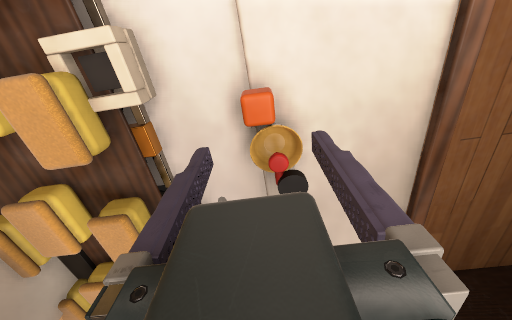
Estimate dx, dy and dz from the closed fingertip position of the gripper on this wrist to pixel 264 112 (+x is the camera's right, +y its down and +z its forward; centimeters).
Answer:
(0.9, -6.2, 14.3)

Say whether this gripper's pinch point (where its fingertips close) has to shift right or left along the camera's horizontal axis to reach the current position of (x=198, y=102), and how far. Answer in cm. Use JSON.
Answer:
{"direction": "left", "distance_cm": 10.5}

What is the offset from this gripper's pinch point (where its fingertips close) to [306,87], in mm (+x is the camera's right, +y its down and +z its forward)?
(79, -110, 174)

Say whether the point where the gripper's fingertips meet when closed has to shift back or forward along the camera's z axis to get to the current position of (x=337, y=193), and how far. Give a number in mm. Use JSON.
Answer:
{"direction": "back", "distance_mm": 54}

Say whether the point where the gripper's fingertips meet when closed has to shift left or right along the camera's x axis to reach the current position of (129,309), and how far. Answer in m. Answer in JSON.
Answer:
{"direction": "left", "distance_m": 0.036}

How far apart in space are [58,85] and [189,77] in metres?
0.169

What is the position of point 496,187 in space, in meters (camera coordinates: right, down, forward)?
(1.812, 0.207, 1.575)

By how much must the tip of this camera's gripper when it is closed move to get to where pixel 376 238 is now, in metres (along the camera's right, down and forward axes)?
(0.040, 0.038, -0.093)

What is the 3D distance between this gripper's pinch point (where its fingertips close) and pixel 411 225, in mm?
113

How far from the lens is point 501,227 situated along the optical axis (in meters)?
1.778

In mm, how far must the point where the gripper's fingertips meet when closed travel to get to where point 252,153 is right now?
193

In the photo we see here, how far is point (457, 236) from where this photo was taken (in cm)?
182.8

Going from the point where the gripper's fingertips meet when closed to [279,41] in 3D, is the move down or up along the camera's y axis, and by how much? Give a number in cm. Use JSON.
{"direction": "up", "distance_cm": 16.7}

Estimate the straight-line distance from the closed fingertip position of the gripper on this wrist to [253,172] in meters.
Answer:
0.273

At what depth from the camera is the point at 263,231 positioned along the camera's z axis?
0.041 m

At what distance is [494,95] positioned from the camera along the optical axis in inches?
49.14

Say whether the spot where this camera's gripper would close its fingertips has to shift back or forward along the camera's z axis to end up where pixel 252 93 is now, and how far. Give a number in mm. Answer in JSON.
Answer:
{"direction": "forward", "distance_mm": 137}

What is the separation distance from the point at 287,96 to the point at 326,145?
0.233m

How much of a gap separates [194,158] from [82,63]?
11.45 inches

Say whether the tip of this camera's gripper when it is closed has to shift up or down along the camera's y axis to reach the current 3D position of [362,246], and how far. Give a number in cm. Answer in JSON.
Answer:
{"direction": "down", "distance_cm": 3.3}
